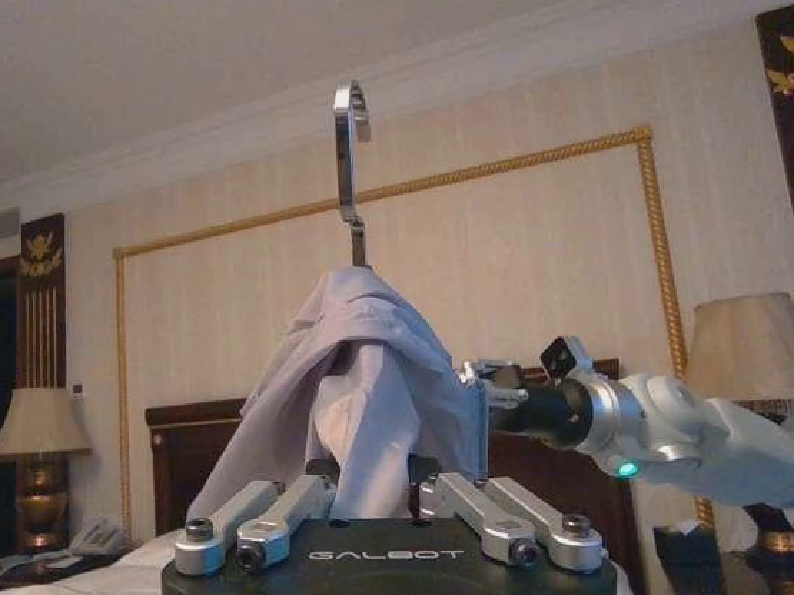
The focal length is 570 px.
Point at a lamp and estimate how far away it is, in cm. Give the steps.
Position in the image: (39, 434)
Edges: (17, 538), (53, 387)
Apparent size = sqrt((53 - 17)^2 + (538 - 387)^2) = 155 px
True size: about 73.2 cm
Depth = focal length * true size / apparent size = 570 * 73.2 / 155 = 269.2 cm
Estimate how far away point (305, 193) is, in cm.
244.8
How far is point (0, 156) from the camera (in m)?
2.81
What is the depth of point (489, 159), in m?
2.16
